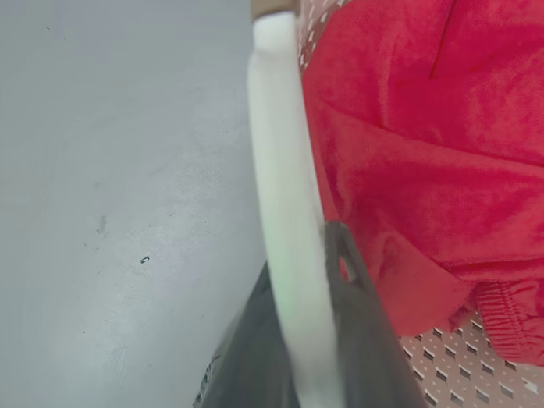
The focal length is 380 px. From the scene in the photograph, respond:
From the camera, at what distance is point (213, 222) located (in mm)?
449

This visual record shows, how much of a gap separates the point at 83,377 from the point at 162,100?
12.45 inches

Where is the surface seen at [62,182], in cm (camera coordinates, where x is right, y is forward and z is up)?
(-23.2, 45.9, 2.3)

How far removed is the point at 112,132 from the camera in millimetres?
450

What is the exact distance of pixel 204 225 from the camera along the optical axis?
450 millimetres

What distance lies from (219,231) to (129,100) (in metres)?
0.17

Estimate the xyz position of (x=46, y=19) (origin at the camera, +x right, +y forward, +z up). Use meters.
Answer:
(-0.236, 0.433, 0.195)

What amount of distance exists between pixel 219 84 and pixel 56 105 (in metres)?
0.18

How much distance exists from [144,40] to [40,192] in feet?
0.67

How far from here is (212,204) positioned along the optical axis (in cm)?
44.9

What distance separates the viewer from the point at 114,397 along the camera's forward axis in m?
0.44

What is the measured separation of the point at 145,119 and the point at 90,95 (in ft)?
0.20

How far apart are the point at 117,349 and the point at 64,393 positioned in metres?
0.07

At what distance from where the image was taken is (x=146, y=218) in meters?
0.46

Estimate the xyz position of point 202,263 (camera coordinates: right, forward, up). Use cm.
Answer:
(-7.8, 45.1, -6.8)

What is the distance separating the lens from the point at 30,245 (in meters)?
0.47

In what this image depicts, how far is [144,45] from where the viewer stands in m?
0.43

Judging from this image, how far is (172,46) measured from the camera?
17.11 inches
